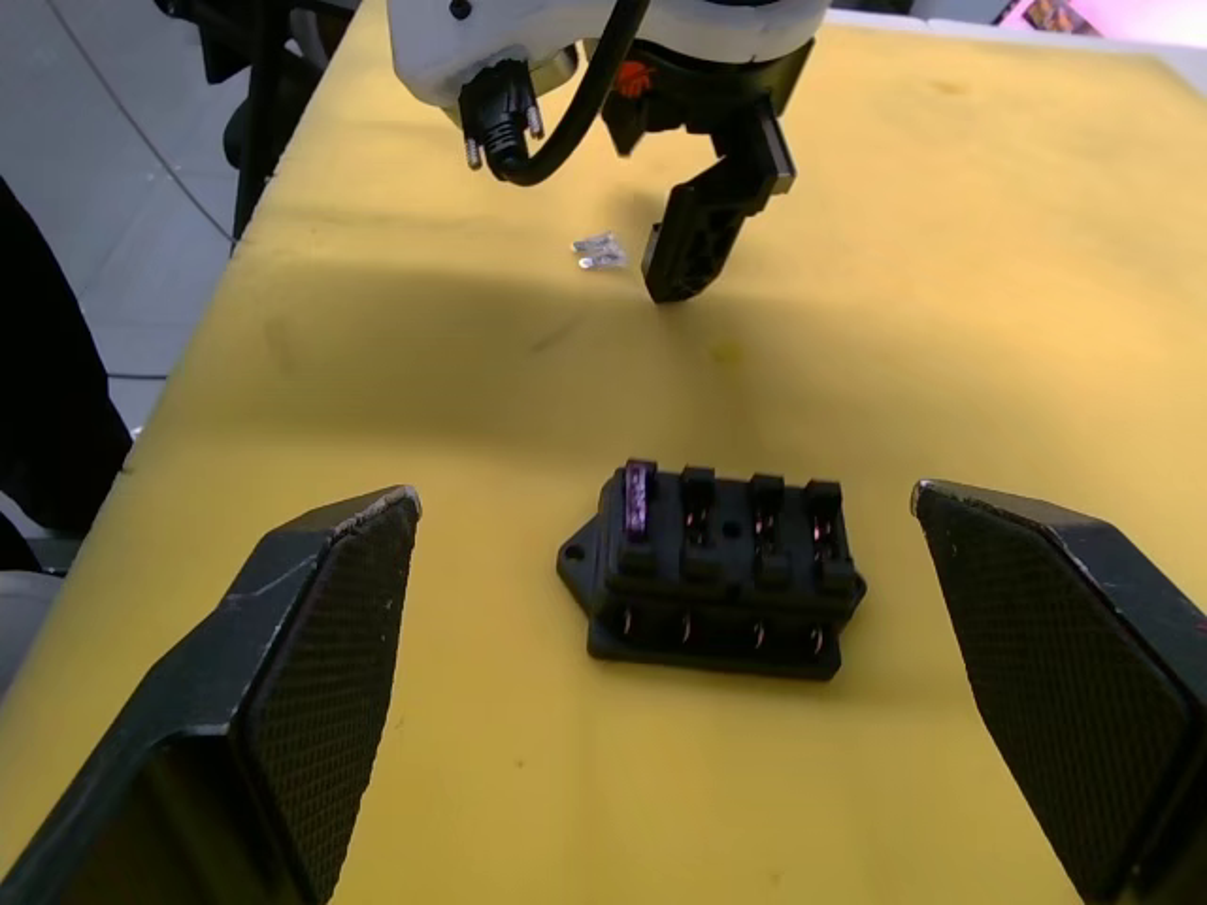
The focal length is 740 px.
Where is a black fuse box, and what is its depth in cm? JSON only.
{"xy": [702, 570], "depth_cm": 16.8}
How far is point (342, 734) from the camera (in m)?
0.073
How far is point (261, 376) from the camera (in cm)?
23.5
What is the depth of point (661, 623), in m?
0.177
